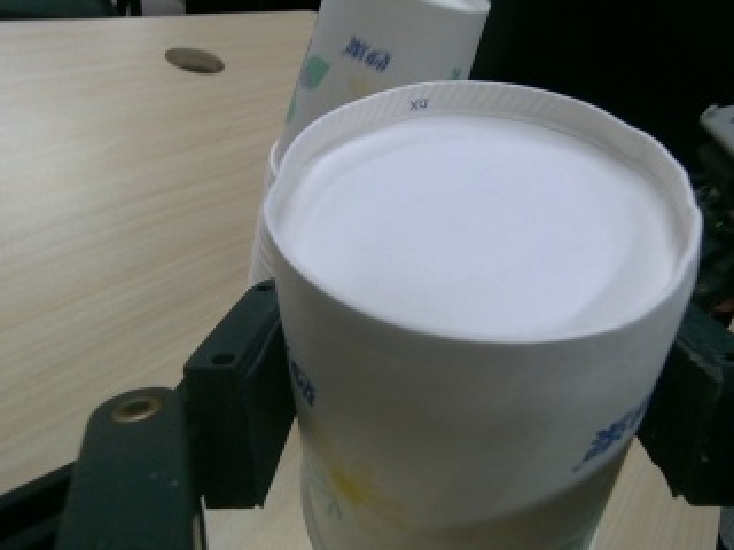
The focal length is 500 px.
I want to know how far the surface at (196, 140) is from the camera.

372 mm from the camera.

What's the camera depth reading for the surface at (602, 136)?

Around 77 mm.

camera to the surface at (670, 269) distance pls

Maybe 57 mm.

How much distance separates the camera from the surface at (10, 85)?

355 mm.

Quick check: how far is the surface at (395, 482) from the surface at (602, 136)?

61 mm

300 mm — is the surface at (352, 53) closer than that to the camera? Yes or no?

Yes

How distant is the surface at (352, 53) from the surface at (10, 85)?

It comes to 312 mm.

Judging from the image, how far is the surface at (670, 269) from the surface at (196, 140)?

The distance is about 366 mm.

